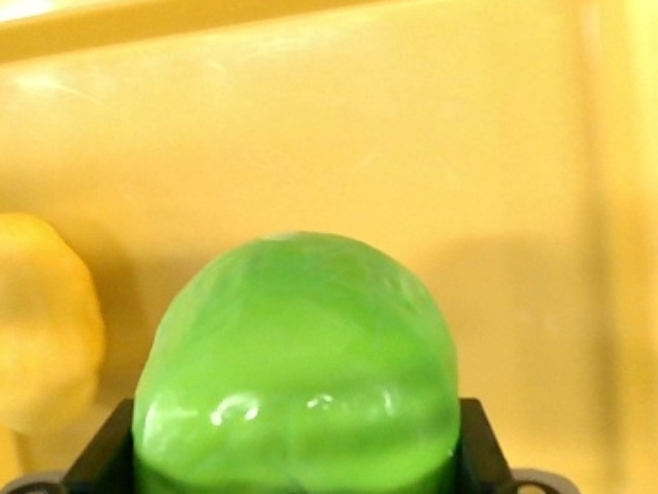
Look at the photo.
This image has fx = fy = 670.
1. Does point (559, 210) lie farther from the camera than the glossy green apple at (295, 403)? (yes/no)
yes
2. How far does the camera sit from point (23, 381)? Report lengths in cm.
Point (23, 381) sits about 25.6 centimeters away.
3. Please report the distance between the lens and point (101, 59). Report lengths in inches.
11.0 inches or so.
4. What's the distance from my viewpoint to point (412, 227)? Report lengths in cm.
The depth is 27.3 centimeters.
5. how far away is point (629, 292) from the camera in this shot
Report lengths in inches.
Approximately 9.8 inches.
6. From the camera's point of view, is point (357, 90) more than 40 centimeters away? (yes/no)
no
